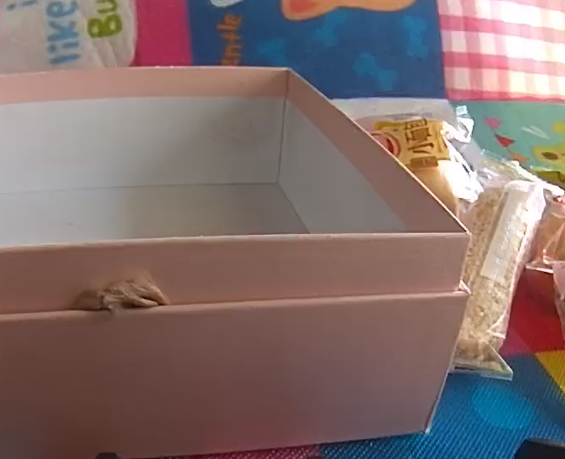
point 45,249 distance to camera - 13.0 centimeters
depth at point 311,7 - 45.7 centimeters
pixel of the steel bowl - steel bowl not found
